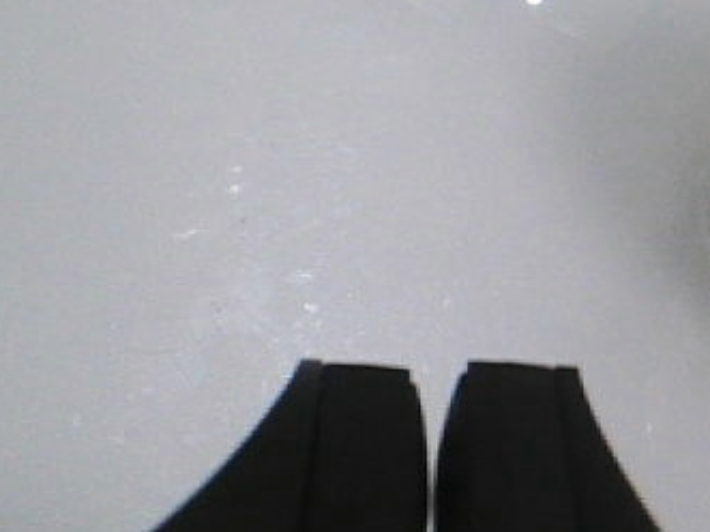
- Pixel column 385, row 129 further away than pixel column 357, row 385?
- Yes
- Which would the camera see as farther away: pixel column 500, row 372 or pixel column 254, row 50?
- Pixel column 254, row 50
- does the camera sit more than 20 centimetres from pixel column 297, row 11
- Yes
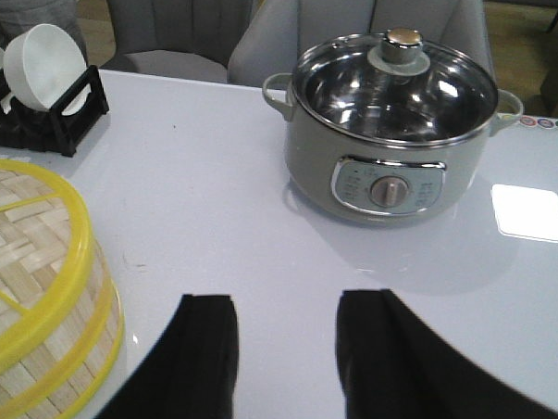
- Pixel column 162, row 343 further away than pixel column 82, row 413?
- No
- Which would the camera see as farther away: pixel column 9, row 121 or pixel column 469, row 17?
- Pixel column 469, row 17
- does the camera sit more than 60 centimetres from pixel column 279, row 53
- Yes
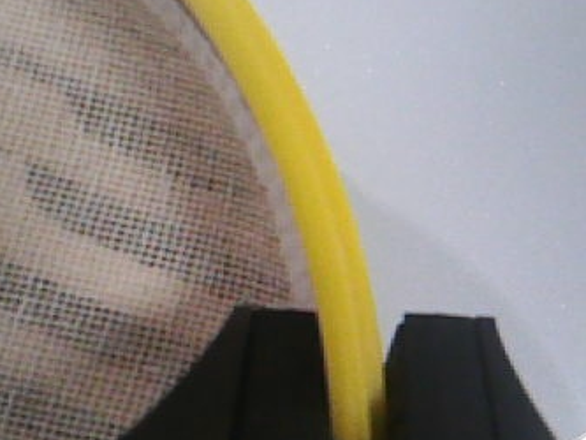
- Pixel column 152, row 264 further away than pixel column 516, row 157?
- No
- Which would the camera see as farther away: pixel column 291, row 9 or pixel column 101, row 249?
- Pixel column 291, row 9
- does the camera sit more than 30 centimetres from pixel column 479, row 74
- No
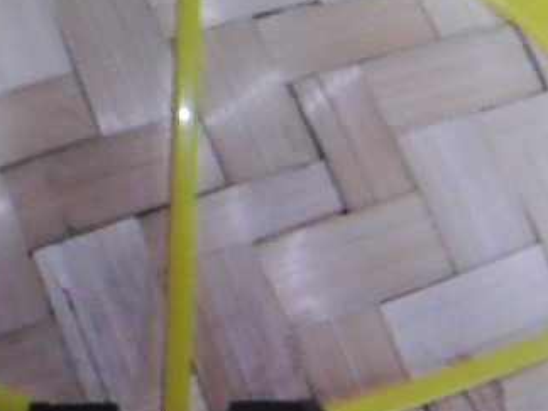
- does the camera sit more than 20 centimetres from pixel column 82, row 105
- No
